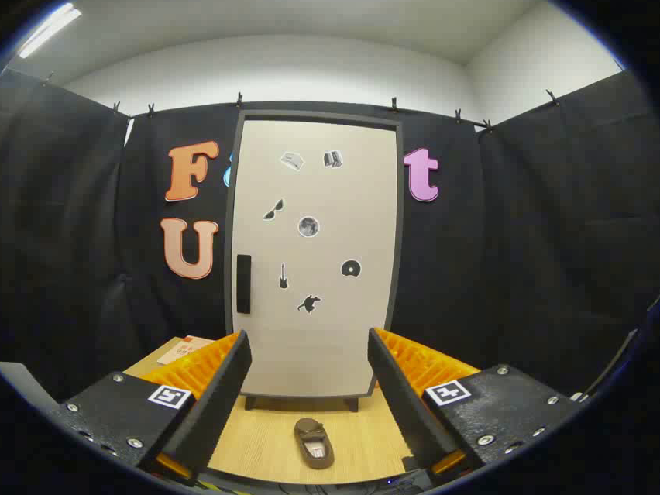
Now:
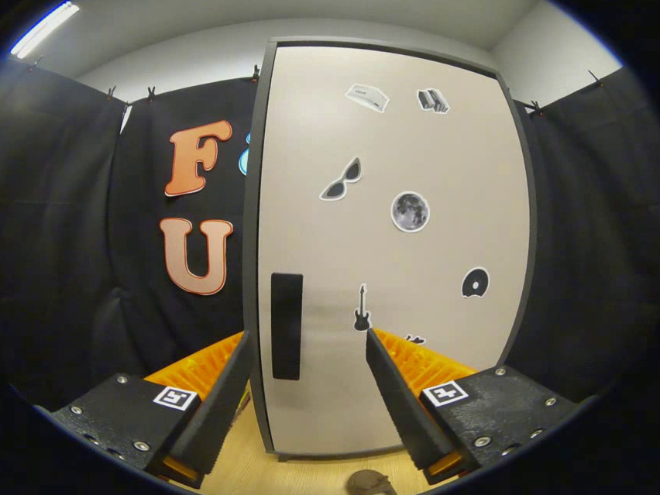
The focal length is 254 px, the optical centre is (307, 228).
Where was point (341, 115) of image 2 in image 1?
[276, 173]
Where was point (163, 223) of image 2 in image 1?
[163, 222]
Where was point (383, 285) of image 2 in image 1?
[293, 264]
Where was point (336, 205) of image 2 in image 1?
[270, 223]
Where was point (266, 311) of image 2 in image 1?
[234, 274]
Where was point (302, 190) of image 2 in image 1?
[253, 214]
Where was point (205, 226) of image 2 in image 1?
[197, 225]
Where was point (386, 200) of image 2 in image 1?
[296, 221]
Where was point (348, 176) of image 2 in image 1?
[277, 208]
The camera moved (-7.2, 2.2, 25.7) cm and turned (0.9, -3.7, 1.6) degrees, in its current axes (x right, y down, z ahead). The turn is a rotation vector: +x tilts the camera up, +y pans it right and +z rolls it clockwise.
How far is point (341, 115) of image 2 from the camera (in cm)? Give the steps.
Same point in image 1: (276, 173)
Lens distortion: too large to triangulate
Depth by eye: about 25.2 cm
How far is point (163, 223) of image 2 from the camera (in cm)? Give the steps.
Same point in image 1: (163, 222)
Lens distortion: too large to triangulate
Depth by eye: about 80.7 cm
